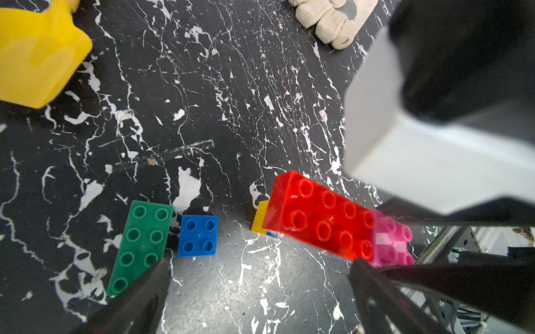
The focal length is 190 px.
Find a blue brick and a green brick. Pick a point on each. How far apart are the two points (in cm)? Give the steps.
Blue brick: at (197, 241), depth ≈ 16.0 cm
Green brick: at (142, 248), depth ≈ 14.3 cm
Difference in the image plane ≈ 3.7 cm
Depth difference = 16.0 - 14.3 = 1.7 cm
Distance = sqrt(difference in the image plane^2 + depth difference^2) = sqrt(3.7^2 + 1.7^2) = 4.1 cm
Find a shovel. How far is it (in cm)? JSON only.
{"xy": [45, 46], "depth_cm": 15.6}
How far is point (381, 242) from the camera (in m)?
0.11
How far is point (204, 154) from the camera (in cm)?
19.7
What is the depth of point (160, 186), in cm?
17.5
